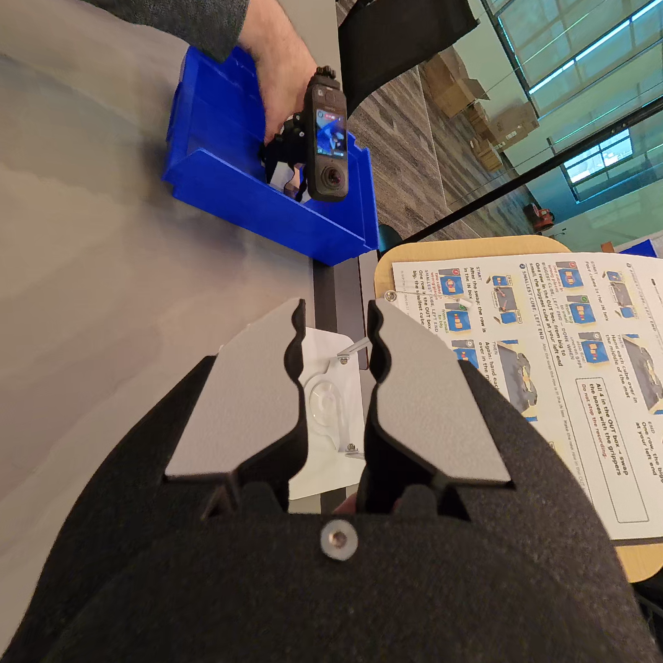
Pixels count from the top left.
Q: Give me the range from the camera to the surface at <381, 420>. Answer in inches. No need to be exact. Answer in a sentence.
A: It's 3 inches away.
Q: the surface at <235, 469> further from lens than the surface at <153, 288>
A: No
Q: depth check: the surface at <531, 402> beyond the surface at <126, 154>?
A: No
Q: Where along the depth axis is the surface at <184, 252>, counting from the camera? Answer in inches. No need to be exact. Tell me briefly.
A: Approximately 15 inches.
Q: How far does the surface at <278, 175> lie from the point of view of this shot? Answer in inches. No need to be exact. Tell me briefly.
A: Close to 16 inches.
